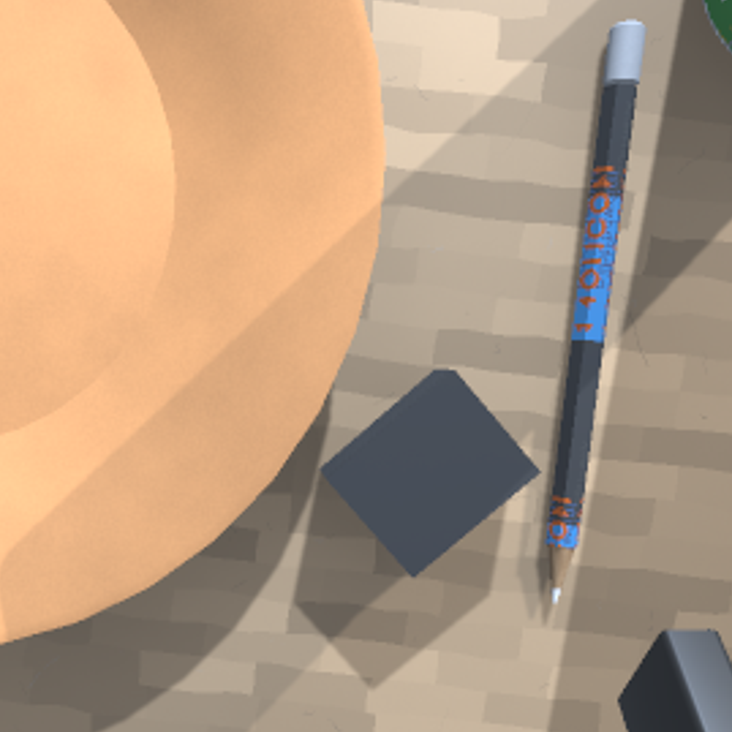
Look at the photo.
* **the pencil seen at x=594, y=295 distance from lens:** 22.9 cm
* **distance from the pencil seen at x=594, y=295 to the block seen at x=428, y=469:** 5.6 cm
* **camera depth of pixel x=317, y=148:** 20.9 cm
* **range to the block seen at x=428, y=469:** 21.1 cm
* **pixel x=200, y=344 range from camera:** 21.5 cm
